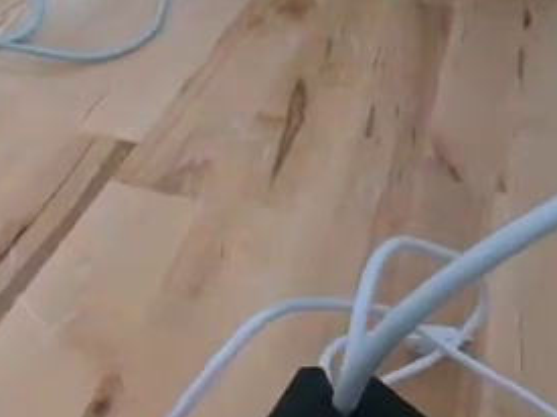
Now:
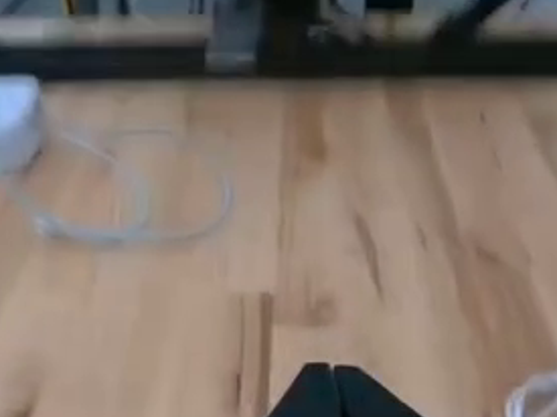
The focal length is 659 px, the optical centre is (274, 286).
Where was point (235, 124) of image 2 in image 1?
out of view
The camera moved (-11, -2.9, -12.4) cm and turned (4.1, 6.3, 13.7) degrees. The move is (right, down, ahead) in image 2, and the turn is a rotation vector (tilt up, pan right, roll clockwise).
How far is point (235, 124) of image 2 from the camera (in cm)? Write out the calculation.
In image 1: out of view, so can't triangulate
Estimated depth ≈ 59.5 cm
